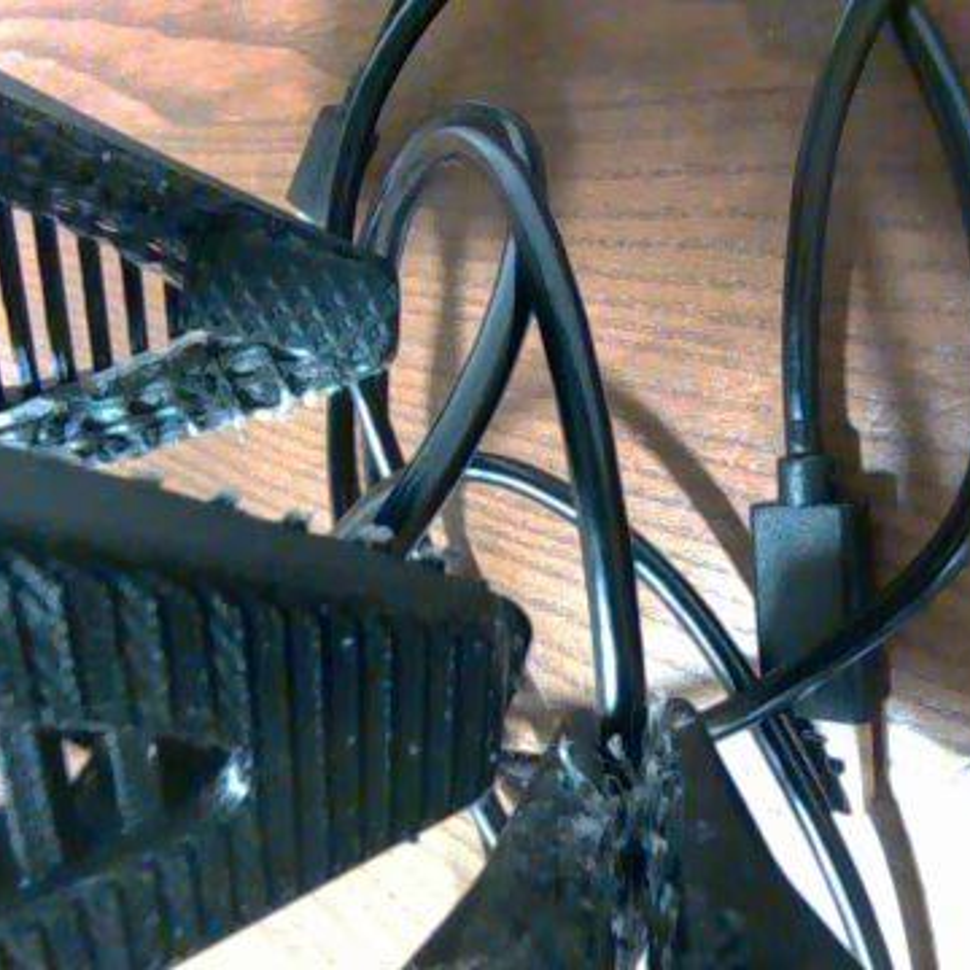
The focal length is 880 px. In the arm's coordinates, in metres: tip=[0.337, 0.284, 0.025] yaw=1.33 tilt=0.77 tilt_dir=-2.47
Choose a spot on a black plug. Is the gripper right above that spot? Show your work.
Black plug: at (812, 564)
Going straight down, the gripper lands at: (750, 738)
Error right in the picture ≈ 0.013 m
Error up in the picture ≈ 0.025 m
Picture right, in the arm's axes = (cos(yaw), sin(yaw)) = (cos(1.33), sin(1.33)) = (0.238, 0.971)
Picture up, in the arm's axes = (-sin(yaw), cos(yaw)) = (-0.971, 0.238)
Move = error right × picture right + error up × picture up = 0.013 × (0.238, 0.971) + 0.025 × (-0.971, 0.238) = (-0.021, 0.019) m
New position = tip + move = (0.337, 0.284) + (-0.021, 0.019) = (0.316, 0.303) m
Distance to move = √((-0.021)² + 0.019²) = 0.028 m
Lined up (within 0.02 m)? 0.028 ≥ 0.02, so no
